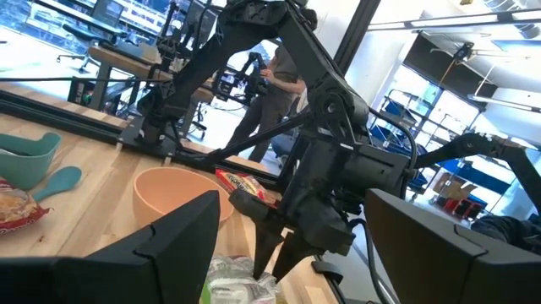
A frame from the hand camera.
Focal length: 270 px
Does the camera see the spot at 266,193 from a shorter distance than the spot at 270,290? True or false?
false
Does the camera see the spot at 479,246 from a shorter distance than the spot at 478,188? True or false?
true
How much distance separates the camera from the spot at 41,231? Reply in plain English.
33.2 cm or so.
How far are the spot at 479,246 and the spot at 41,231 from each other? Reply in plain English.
About 43.3 cm.
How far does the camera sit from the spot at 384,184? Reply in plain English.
Maybe 31.8 cm.
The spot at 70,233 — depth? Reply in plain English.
Roughly 34.7 cm from the viewpoint.
